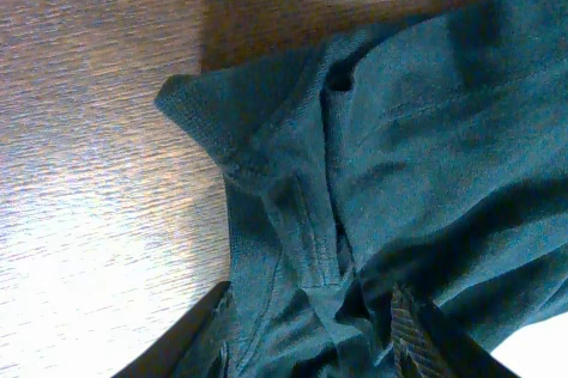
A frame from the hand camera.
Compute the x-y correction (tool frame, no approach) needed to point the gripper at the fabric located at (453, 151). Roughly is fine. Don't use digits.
Five centimetres to the right; one centimetre up

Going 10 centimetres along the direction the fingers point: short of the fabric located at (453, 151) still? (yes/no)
No

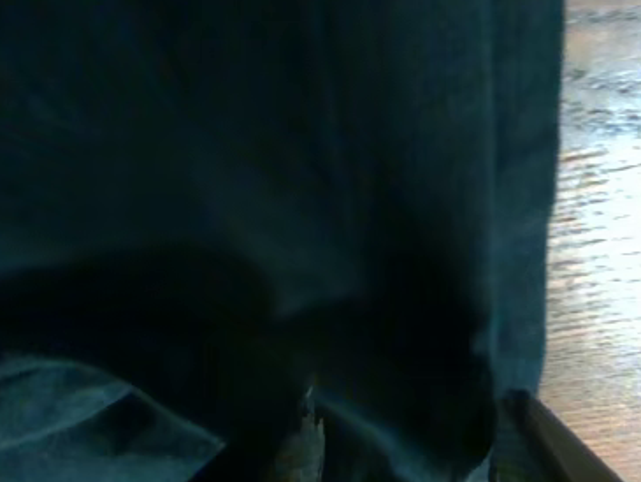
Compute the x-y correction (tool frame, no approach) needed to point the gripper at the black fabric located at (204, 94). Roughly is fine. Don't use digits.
Three centimetres to the left; five centimetres up

